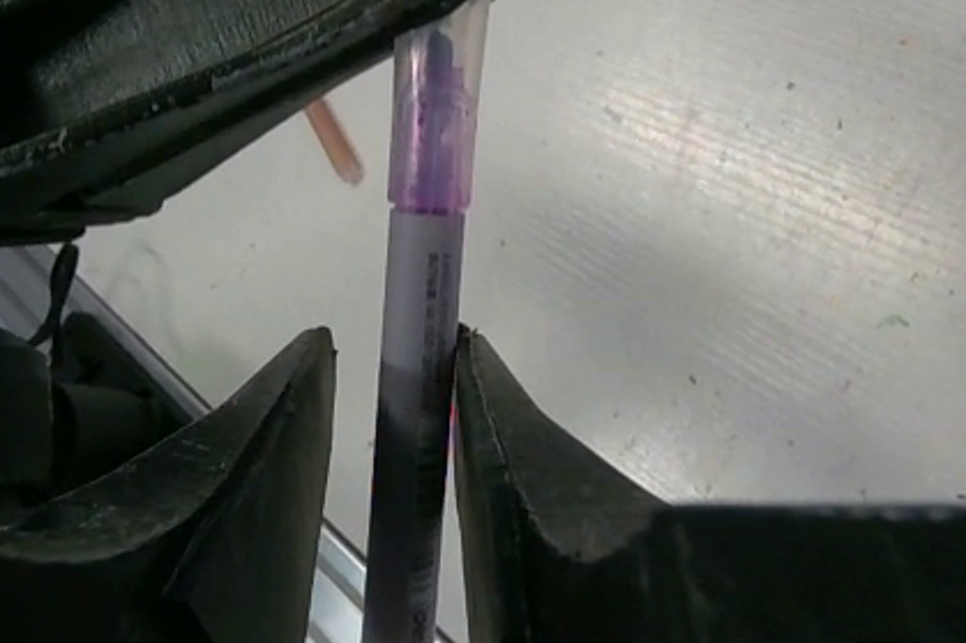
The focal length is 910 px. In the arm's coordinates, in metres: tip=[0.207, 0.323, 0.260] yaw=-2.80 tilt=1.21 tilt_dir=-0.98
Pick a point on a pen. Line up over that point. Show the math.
Pen: pixel (436, 58)
Where the gripper would land: (774, 422)
Gap right in the picture ≈ 0.024 m (measured parallel to the ground, though from here the point appears left of the landing spot)
Gap up in the picture ≈ 0.036 m
Picture right, in the arm's axes = (cos(yaw), sin(yaw)) = (cos(-2.80), sin(-2.80)) = (-0.942, -0.335)
Picture up, in the arm's axes = (-sin(yaw), cos(yaw)) = (0.335, -0.942)
Move = gap right × picture right + gap up × picture up = 0.024 × (-0.942, -0.335) + 0.036 × (0.335, -0.942) = (-0.011, -0.042) m
Goal = tip + move = (0.207, 0.323) + (-0.011, -0.042) = (0.196, 0.281) m
Distance to move = √((-0.011)² + (-0.042)²) = 0.043 m
Lined up before the move (within 0.02 m)? 0.043 ≥ 0.02, so no
